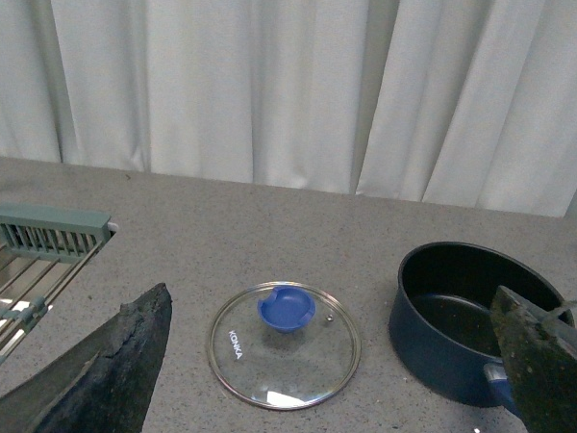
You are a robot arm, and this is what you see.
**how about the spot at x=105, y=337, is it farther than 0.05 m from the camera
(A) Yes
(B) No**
(A)

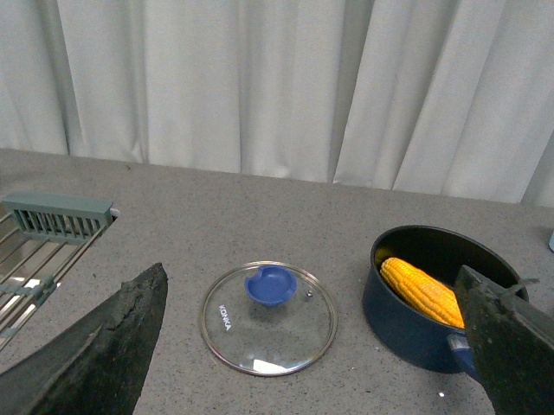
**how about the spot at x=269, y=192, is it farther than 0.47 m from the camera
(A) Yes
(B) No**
(A)

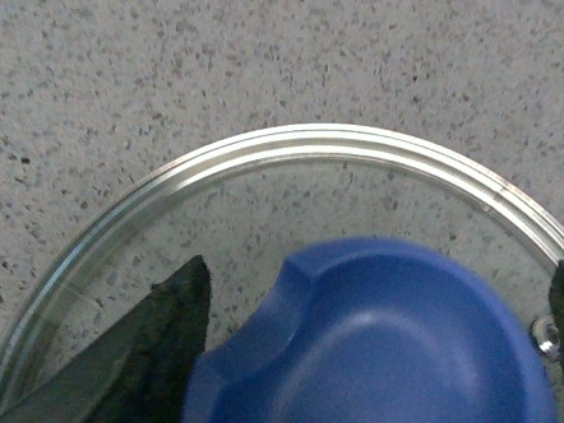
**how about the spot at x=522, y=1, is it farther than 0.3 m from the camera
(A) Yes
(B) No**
(B)

